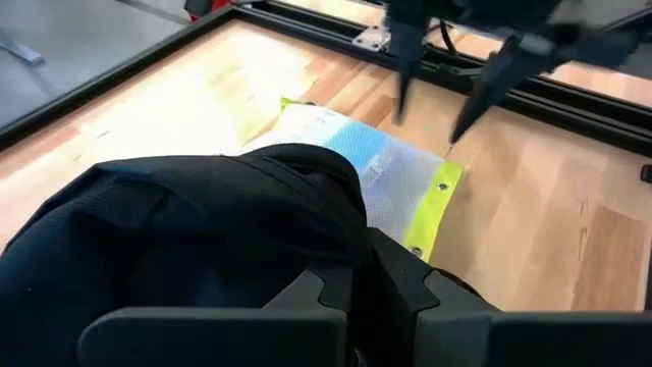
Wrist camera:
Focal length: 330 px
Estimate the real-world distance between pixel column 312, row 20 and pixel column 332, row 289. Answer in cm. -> I'd say 68.1 centimetres.
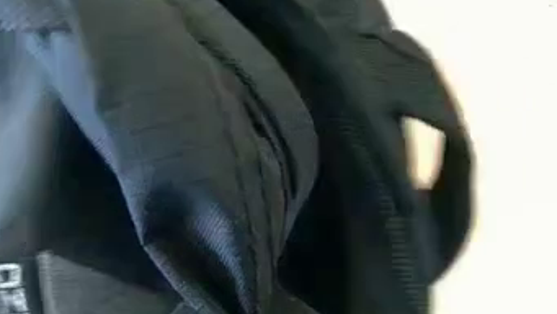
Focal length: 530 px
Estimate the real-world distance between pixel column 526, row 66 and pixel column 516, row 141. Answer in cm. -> I'd say 2.9 centimetres.
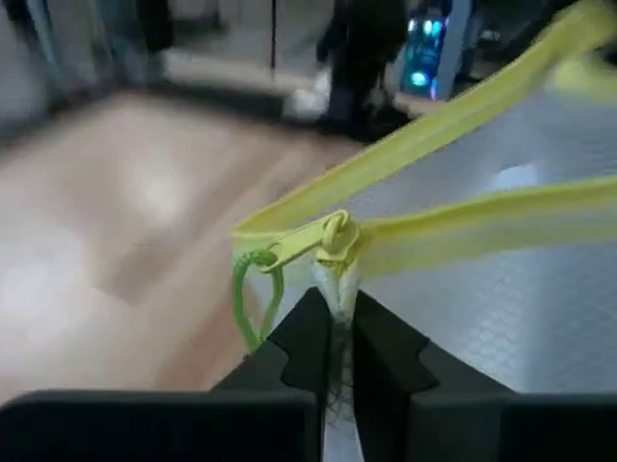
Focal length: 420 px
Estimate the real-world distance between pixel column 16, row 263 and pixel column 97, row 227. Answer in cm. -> I'd say 6.9 centimetres.
